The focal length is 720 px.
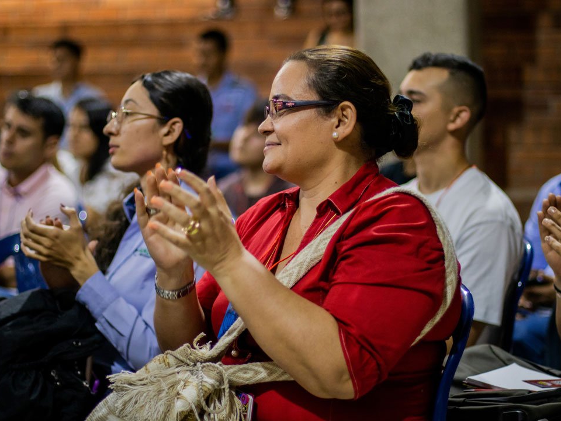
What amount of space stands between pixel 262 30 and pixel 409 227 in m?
5.57

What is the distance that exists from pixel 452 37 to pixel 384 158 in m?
2.46

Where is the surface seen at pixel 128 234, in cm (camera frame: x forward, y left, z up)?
(251, 53, -8)

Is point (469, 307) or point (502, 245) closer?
point (469, 307)

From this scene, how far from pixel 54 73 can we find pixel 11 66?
1.05 metres

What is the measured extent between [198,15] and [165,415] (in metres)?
6.04

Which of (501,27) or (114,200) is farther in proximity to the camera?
(501,27)

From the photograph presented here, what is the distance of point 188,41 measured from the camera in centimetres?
708

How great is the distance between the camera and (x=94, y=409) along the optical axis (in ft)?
5.81

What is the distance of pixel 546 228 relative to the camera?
2.01 m

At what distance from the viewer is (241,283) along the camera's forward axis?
4.70 ft

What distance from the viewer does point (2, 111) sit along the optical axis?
7.49 metres

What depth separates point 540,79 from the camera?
593 centimetres

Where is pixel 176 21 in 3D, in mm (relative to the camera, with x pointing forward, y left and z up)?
(7101, 1030, 1862)

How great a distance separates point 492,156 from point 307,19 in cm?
216

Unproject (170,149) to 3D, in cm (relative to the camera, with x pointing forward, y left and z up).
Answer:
(261, 40, 22)

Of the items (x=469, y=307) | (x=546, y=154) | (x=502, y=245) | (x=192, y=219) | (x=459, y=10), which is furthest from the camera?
(x=546, y=154)

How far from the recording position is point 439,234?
162cm

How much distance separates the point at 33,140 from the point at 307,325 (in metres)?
2.85

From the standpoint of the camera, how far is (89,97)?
5.07m

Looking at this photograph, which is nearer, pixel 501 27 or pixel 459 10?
pixel 459 10

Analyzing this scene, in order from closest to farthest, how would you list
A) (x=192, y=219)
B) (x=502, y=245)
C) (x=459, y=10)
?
1. (x=192, y=219)
2. (x=502, y=245)
3. (x=459, y=10)

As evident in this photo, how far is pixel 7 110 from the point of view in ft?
12.9
